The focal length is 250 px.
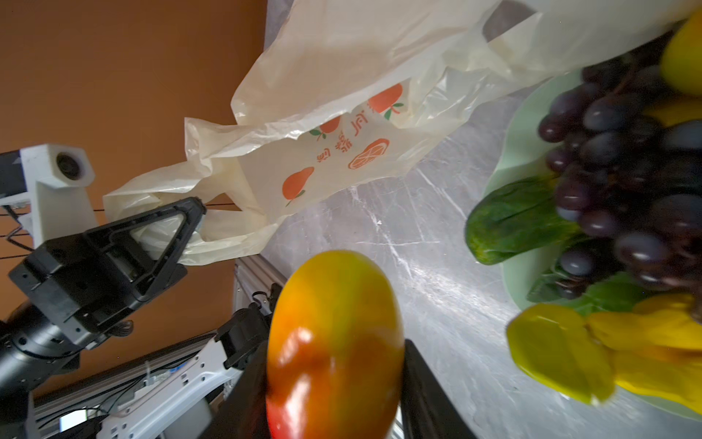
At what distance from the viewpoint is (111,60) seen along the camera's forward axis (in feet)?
1.464

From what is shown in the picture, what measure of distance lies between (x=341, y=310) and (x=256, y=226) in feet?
0.681

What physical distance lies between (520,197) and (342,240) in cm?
28.2

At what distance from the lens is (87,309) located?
0.567 ft

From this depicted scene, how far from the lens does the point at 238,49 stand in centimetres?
58.0

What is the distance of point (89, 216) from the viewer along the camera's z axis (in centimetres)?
21.0

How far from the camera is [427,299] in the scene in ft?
1.049

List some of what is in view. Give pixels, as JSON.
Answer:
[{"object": "orange slice drawing", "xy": [368, 154]}]

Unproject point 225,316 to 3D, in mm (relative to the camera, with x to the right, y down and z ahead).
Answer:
(-367, 306, 774)

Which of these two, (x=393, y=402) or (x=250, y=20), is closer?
(x=393, y=402)

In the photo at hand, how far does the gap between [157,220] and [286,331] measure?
186 millimetres

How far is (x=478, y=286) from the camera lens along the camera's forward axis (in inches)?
10.89

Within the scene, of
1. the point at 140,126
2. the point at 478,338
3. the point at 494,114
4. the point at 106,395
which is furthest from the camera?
the point at 106,395

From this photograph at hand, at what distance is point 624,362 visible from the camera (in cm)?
12.0

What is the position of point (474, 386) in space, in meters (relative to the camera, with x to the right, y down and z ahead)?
(0.154, 0.190, 0.287)

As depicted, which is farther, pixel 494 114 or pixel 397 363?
pixel 494 114

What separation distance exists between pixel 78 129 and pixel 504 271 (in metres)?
0.680

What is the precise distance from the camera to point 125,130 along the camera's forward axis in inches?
19.12
